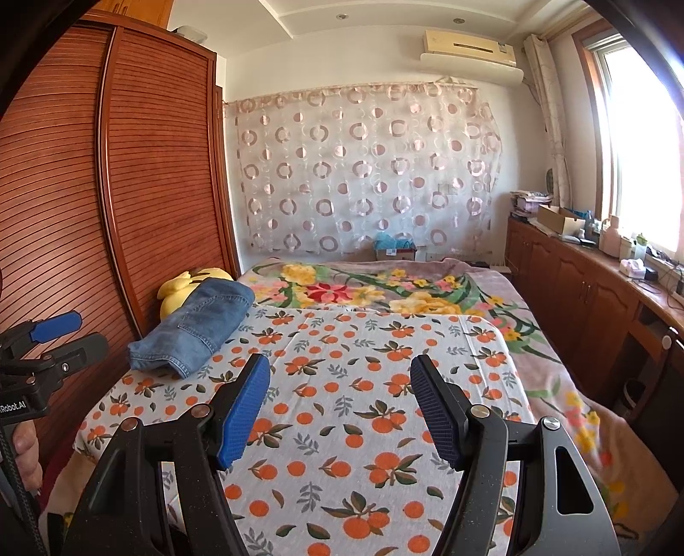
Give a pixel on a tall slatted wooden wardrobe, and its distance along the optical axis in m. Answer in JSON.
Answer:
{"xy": [128, 193], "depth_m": 0.649}

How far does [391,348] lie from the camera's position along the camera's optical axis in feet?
1.51

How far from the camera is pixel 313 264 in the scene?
4.830 feet

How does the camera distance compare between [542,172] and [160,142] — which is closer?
[160,142]

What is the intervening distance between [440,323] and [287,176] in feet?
6.76

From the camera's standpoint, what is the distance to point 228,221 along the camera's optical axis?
1.31 metres

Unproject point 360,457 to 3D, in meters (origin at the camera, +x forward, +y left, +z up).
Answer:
(0.273, -0.026, -0.199)

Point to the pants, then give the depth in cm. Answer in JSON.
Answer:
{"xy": [195, 327], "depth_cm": 44.2}

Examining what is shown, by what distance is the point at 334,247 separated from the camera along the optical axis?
2.35m

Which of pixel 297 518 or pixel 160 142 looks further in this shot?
pixel 160 142

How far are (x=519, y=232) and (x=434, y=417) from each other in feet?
7.41

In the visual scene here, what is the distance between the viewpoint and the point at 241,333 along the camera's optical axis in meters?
0.53

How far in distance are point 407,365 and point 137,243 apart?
3.068ft

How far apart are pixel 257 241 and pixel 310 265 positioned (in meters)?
1.23

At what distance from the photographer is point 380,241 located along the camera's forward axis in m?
2.19

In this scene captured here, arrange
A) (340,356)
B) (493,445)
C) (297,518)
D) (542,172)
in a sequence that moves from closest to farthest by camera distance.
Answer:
(493,445)
(297,518)
(340,356)
(542,172)

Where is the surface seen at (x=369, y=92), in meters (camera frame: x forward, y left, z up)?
(1.715, -0.251, 1.672)

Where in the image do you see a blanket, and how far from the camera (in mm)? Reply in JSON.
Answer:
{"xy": [385, 291], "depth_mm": 1203}

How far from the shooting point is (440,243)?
217.4cm

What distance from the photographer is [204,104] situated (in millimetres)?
950
